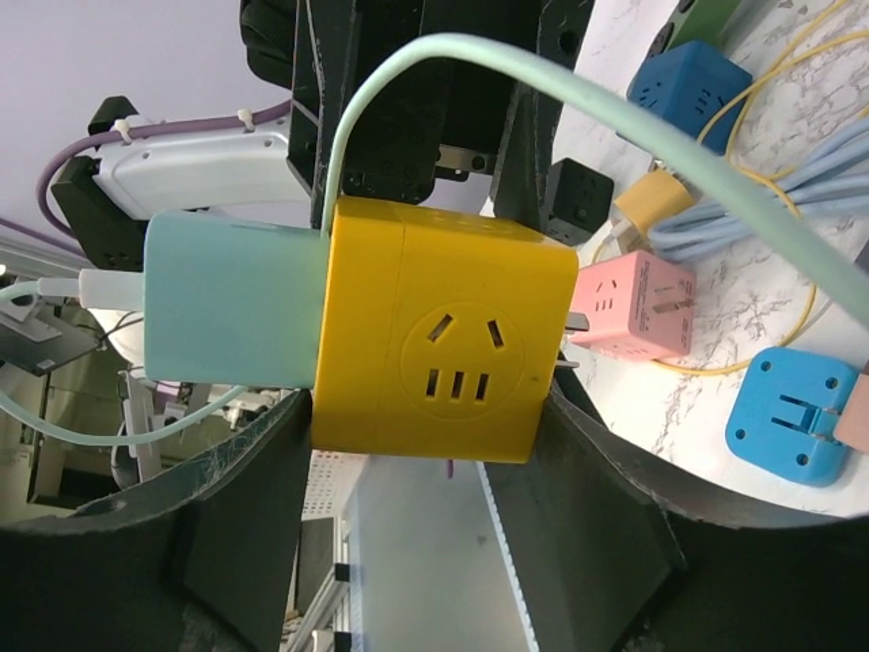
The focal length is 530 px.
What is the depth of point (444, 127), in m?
0.23
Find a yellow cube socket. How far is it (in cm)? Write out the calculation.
Location: (448, 304)
Edges: (323, 321), (557, 348)
Span in the image = √((557 - 323)² + (348 - 321)²) = 236 px
Actual span ≈ 5.5 cm
Depth = focal length × actual span / span in the image = 530 × 5.5 / 236 = 12.4 cm
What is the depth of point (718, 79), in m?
0.36
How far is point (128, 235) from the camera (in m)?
0.40
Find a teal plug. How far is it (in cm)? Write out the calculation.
Location: (234, 288)
Edges: (227, 383), (239, 222)
Span in the image = √((239 - 227)² + (383 - 222)²) = 161 px
Actual span ≈ 4.0 cm
Depth = focal length × actual span / span in the image = 530 × 4.0 / 161 = 13.2 cm
